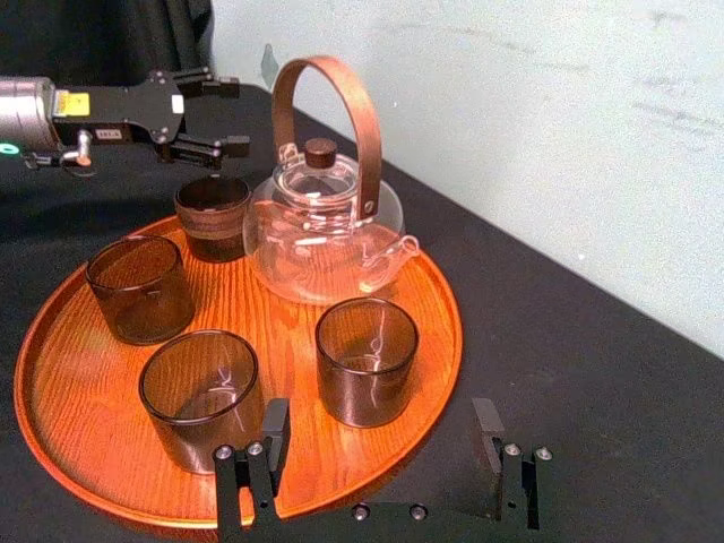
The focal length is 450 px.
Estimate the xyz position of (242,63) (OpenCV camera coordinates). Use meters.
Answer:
(-0.248, -0.438, 0.902)

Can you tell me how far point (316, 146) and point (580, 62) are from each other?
235 millimetres

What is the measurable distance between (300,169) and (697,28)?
0.299m

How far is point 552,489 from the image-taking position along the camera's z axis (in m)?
0.141

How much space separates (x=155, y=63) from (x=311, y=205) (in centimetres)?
88.2

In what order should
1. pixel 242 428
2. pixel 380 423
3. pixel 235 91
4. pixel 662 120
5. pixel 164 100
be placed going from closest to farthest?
pixel 242 428, pixel 380 423, pixel 662 120, pixel 164 100, pixel 235 91

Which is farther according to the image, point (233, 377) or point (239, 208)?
point (239, 208)

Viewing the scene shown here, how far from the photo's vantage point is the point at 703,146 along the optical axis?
32.6 centimetres

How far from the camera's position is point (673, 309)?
38.7cm

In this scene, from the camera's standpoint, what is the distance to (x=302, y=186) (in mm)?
352

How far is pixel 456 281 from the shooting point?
0.417m

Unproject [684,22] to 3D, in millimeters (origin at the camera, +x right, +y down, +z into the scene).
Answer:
(224, -179, 308)

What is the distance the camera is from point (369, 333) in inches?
12.45

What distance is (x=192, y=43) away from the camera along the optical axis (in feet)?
3.256

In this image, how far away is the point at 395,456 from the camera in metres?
0.265

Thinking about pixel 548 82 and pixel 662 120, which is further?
pixel 548 82

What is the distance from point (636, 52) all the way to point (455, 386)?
0.289 m

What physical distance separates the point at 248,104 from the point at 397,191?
0.384m

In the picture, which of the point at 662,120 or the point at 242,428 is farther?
the point at 662,120

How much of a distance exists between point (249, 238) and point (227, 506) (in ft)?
0.861

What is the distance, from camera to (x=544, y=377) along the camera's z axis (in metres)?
0.334

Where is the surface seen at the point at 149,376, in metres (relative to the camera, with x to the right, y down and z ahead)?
(-0.124, 0.057, 0.256)

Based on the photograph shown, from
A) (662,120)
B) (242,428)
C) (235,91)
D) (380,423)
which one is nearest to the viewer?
(242,428)
